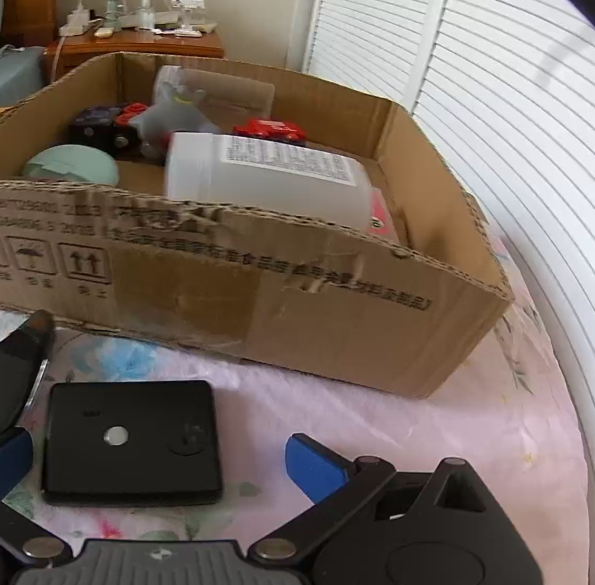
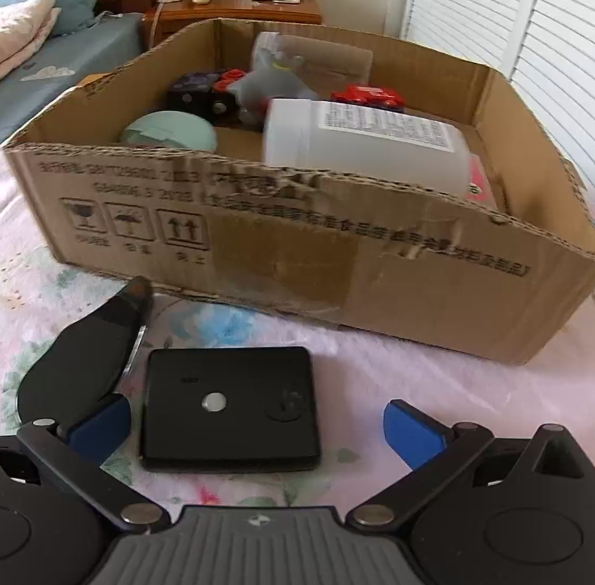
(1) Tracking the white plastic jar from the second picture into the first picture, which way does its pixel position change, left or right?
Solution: left
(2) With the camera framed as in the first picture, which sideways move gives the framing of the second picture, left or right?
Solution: left
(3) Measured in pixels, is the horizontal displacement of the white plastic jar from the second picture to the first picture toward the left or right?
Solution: left
